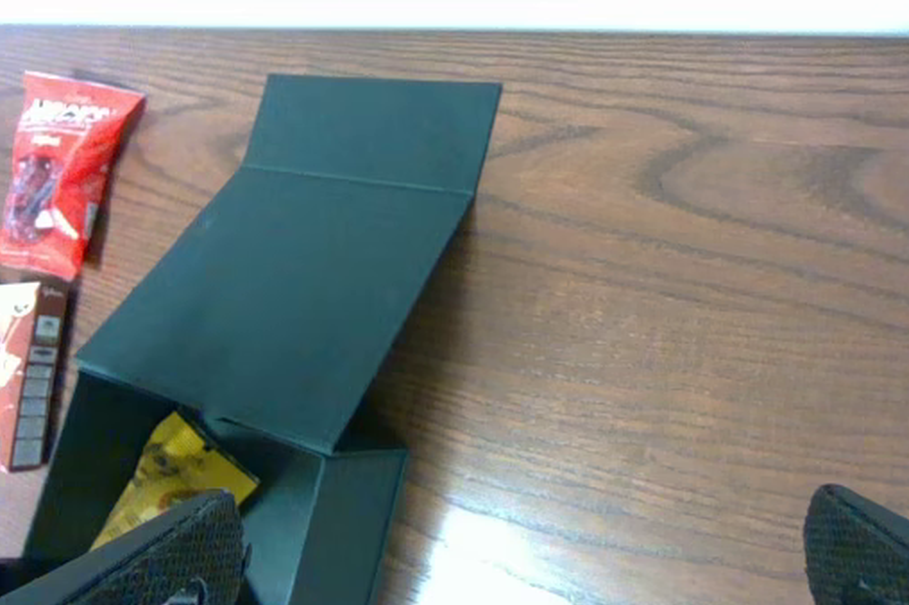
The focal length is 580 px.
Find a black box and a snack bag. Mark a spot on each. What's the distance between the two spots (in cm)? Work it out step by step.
Black box: pixel (247, 333), depth ≈ 34.5 cm
Snack bag: pixel (77, 113), depth ≈ 49.4 cm
Gap across the image ≈ 28.5 cm
Depth gap = 49.4 − 34.5 = 14.9 cm
Distance = √(gap across the image² + depth gap²) = √(28.5² + 14.9²) = 32.2 cm
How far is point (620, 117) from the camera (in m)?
0.353
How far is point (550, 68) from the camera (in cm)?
37.5
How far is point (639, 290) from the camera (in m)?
0.331
